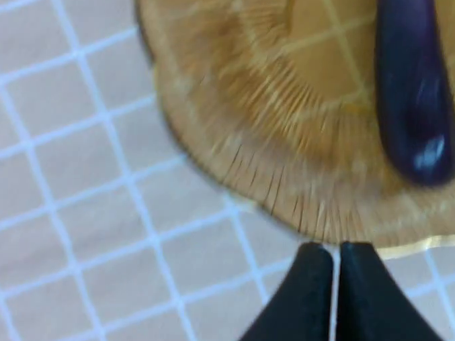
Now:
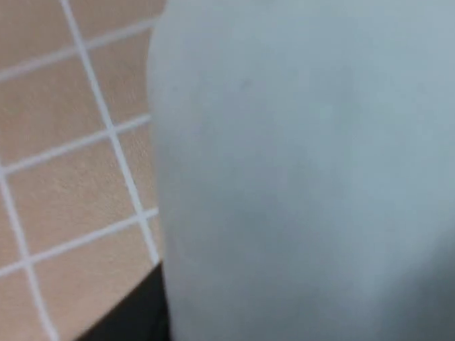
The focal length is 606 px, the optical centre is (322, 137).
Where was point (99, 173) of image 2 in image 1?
out of view
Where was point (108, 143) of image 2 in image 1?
out of view
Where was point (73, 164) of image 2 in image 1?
out of view
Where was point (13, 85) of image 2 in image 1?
out of view
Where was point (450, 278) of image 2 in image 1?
moved
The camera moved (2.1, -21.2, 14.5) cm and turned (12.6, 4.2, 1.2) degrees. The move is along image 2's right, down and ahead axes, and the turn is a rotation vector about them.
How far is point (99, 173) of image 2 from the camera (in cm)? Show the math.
In image 1: out of view, so can't triangulate
Depth ≈ 24.3 cm
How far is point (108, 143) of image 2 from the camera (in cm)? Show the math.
In image 1: out of view, so can't triangulate
Depth ≈ 24.5 cm
